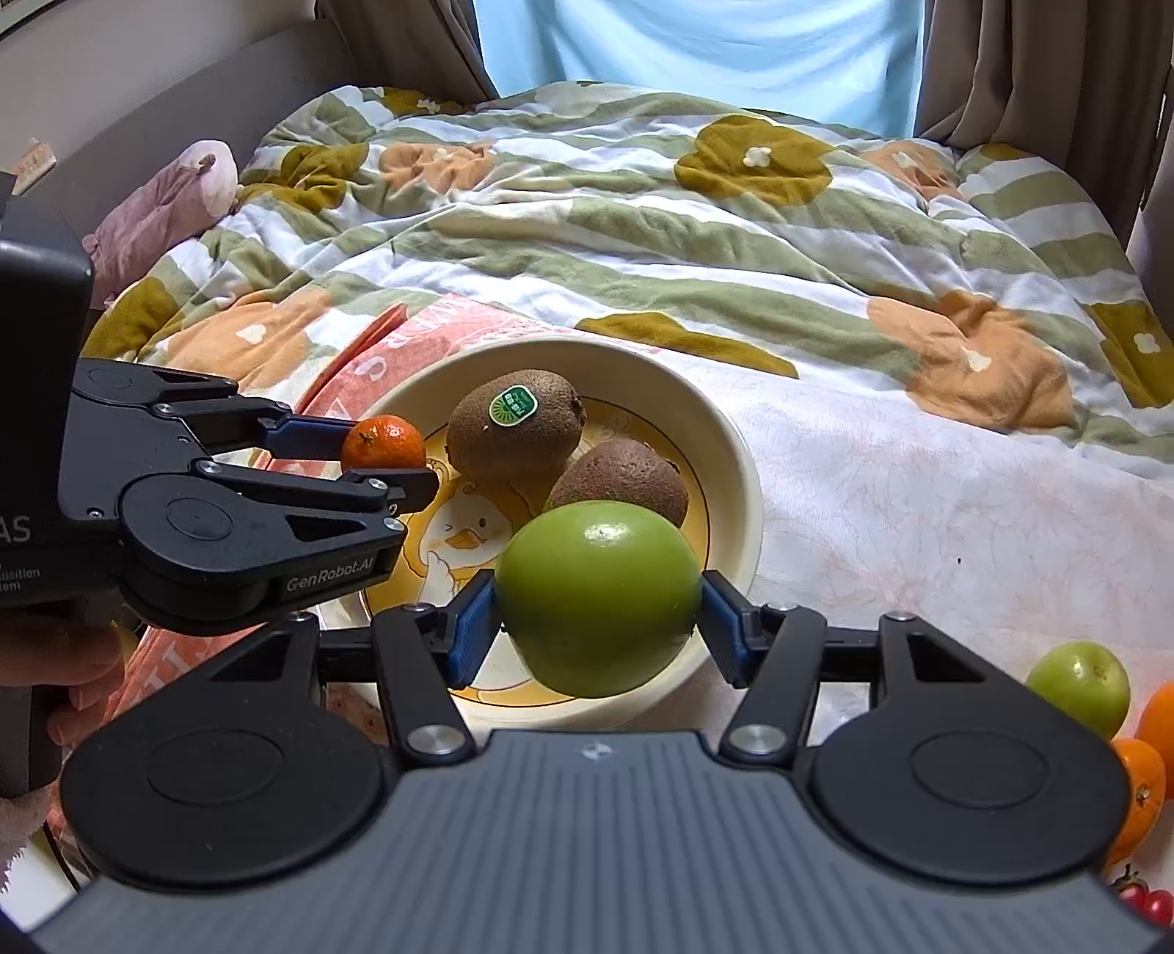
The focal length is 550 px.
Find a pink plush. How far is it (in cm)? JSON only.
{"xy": [189, 194], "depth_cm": 69.3}
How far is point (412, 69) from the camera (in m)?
1.165
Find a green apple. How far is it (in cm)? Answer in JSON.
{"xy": [596, 588], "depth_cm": 11.4}
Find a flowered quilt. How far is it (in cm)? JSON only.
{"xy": [960, 286], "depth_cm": 57.2}
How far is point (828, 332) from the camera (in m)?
0.544
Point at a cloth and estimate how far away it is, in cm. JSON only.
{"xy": [996, 94], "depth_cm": 65.1}
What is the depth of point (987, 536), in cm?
21.7
